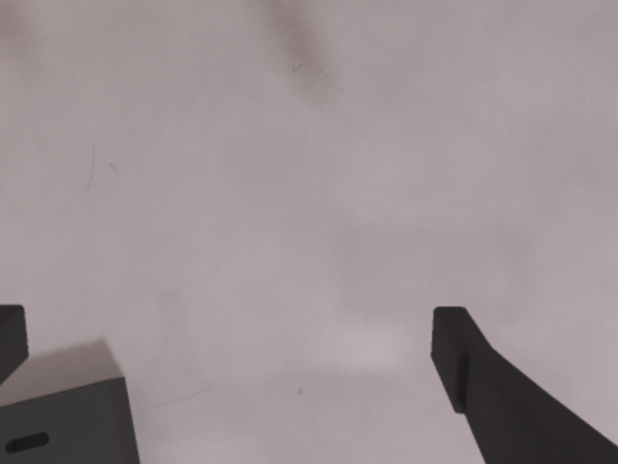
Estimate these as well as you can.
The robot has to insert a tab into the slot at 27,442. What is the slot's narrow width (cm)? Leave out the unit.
0.5

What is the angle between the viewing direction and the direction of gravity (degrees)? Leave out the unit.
11

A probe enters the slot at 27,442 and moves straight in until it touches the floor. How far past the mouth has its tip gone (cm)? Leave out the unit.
0.7

